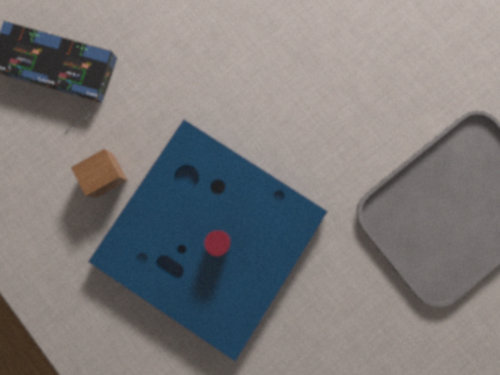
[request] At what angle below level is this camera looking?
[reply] ~86 deg
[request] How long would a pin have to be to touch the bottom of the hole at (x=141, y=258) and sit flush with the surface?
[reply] ~4 mm
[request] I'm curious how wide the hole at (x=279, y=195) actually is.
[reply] ~13 mm
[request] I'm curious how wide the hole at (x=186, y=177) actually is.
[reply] ~30 mm
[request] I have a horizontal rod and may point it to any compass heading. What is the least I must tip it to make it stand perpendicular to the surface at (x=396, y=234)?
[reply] ~90 deg
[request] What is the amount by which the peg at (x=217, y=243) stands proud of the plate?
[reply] ~40 mm
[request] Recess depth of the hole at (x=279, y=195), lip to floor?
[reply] ~6 mm
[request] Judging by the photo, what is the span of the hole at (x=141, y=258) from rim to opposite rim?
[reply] ~14 mm
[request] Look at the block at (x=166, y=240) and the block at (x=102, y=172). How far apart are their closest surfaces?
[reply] ~20 mm
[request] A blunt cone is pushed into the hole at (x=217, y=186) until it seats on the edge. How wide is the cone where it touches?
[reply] ~18 mm
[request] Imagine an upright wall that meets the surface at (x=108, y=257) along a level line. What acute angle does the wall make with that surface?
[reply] ~90 deg
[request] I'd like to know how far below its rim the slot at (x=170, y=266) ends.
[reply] ~15 mm
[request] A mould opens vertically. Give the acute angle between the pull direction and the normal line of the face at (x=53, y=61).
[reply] ~0 deg
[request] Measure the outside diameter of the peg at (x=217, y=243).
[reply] ~27 mm
